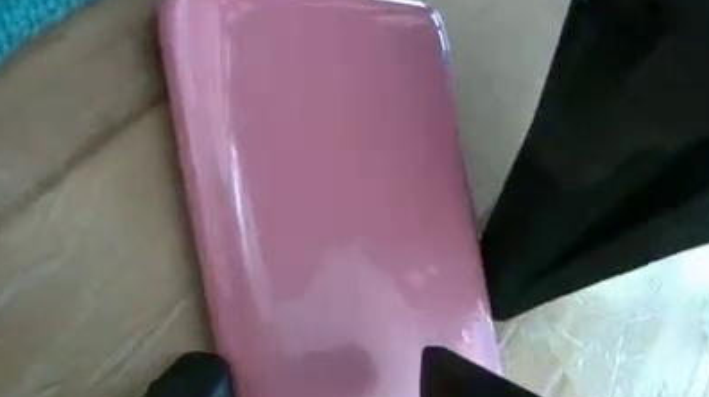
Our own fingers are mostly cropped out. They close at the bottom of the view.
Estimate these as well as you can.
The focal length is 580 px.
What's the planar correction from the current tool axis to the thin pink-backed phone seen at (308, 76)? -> left: 5 mm; up: 54 mm
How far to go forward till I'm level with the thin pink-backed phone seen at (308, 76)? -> 14 mm
